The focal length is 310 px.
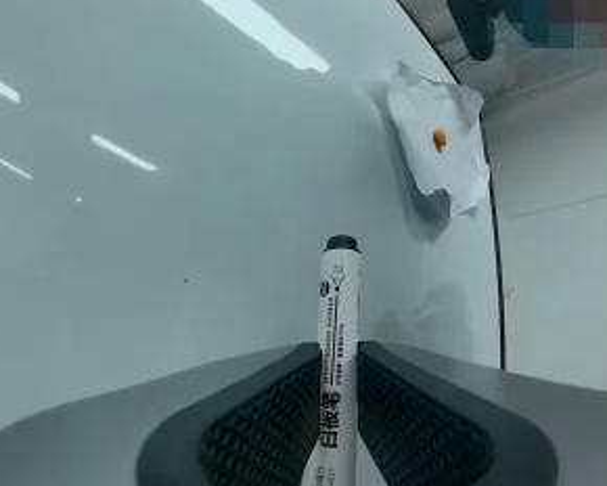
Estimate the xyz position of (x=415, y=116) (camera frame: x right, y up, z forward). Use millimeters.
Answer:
(144, 162, 368)

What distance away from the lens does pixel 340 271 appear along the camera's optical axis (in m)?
0.121

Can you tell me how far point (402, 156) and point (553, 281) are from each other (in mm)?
1752

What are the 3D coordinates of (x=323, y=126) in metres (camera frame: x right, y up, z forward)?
(0.016, 0.095, 0.247)

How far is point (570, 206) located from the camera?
1.482 m

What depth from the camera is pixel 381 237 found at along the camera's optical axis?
0.280 metres

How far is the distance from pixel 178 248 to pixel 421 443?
5.30 inches

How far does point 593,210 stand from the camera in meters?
1.372

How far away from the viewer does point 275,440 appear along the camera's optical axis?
0.289ft

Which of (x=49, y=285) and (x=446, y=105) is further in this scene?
(x=446, y=105)

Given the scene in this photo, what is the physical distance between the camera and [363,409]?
0.111 meters

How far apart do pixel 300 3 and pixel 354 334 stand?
0.952 ft

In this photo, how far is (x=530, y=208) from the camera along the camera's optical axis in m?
1.679

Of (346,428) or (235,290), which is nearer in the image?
(346,428)

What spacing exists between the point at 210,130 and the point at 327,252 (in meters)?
0.108

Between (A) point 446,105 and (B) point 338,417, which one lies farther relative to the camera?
(A) point 446,105

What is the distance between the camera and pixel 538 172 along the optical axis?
1.676m
